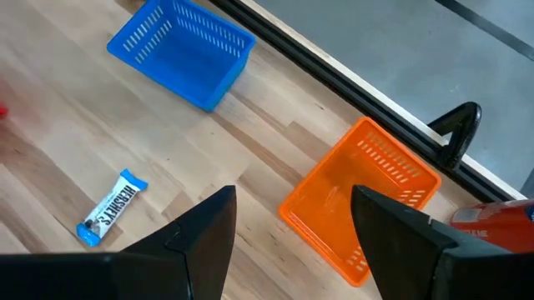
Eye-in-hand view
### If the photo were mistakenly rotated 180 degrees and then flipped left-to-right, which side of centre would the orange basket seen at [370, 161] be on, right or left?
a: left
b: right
b

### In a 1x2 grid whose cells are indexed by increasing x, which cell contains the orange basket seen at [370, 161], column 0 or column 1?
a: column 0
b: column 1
b

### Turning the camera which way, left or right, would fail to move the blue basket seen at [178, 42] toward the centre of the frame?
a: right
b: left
a

